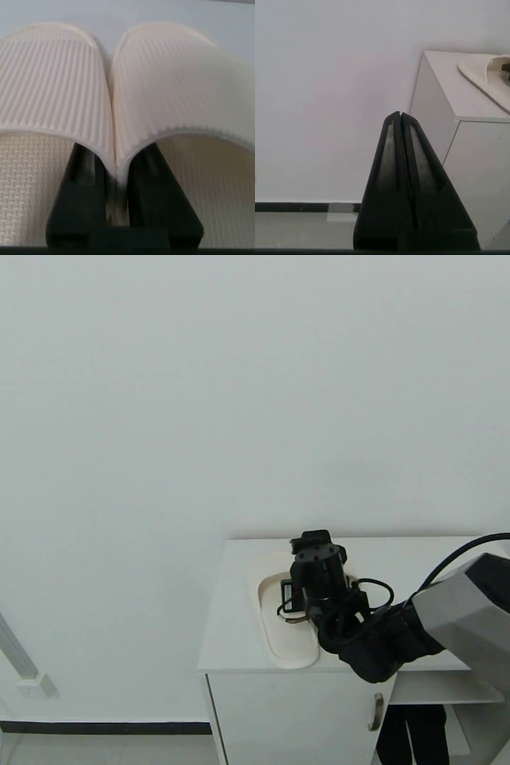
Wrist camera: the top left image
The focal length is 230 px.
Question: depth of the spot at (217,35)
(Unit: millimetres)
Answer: Roughly 224 mm from the viewpoint.

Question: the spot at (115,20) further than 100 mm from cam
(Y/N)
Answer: Y.

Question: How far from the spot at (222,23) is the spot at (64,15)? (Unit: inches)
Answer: Looks like 5.9 in.

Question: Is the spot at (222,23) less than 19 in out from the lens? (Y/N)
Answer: Y.

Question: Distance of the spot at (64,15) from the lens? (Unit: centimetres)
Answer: 21.3 cm or so.

